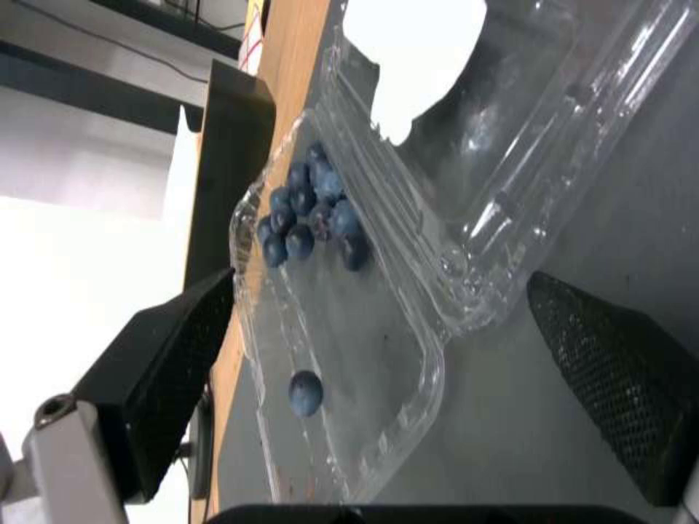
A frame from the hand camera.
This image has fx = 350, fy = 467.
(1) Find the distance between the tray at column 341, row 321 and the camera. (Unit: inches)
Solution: Its depth is about 9.5 in.
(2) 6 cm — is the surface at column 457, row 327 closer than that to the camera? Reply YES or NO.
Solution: NO.
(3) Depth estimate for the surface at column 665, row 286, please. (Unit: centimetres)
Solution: 9.0 cm, roughly.
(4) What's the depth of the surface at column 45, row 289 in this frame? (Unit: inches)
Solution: I'd say 21.8 in.
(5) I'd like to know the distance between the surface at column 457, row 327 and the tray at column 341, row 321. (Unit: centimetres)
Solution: About 10.9 cm.
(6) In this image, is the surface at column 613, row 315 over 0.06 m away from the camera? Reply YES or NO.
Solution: YES.
